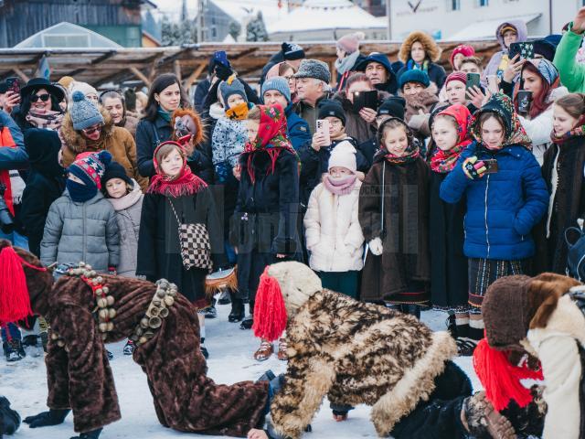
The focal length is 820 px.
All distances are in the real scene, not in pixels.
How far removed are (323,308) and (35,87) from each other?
12.0 feet

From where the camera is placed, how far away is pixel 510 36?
8.19 meters

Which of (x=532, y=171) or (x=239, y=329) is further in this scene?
(x=239, y=329)

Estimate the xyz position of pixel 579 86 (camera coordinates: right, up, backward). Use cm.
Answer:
(229, 106, -654)

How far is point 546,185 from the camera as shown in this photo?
522cm

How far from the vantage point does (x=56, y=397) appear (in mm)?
4293

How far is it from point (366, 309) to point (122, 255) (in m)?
2.45

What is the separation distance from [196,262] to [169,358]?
4.89 feet

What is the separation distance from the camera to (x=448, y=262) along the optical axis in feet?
18.3

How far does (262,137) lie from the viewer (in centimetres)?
565

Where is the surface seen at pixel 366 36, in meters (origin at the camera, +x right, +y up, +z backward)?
(4.23, 10.40, -46.59)

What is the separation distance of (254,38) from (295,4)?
6.62 m

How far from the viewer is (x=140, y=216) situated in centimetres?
588

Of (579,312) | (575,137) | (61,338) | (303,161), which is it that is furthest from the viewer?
(303,161)

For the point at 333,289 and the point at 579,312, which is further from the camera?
the point at 333,289

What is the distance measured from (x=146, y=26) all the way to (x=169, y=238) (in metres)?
67.6

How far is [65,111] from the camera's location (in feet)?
22.0

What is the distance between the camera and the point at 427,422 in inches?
152

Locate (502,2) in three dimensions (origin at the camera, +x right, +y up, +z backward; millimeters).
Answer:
(9250, 9572, -36219)

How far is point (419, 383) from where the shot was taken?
153 inches

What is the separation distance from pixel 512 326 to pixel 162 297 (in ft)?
5.82

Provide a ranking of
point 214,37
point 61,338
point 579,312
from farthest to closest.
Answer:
point 214,37, point 61,338, point 579,312
